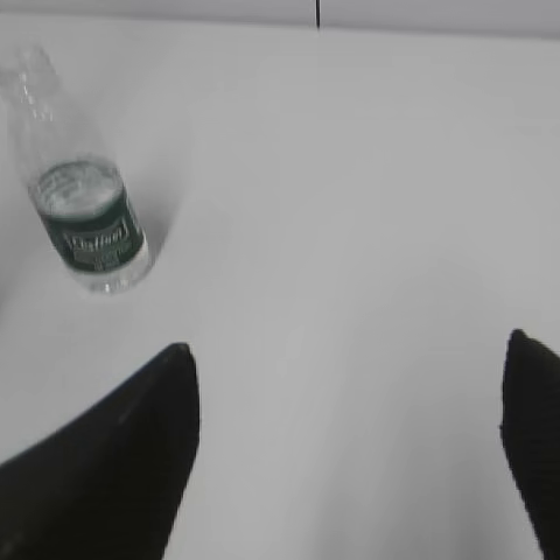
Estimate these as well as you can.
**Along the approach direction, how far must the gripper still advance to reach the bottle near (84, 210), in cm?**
26.5 cm along the approach axis.

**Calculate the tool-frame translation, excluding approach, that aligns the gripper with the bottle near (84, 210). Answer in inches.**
It's 6.8 in left and 2.2 in down in the gripper's frame.

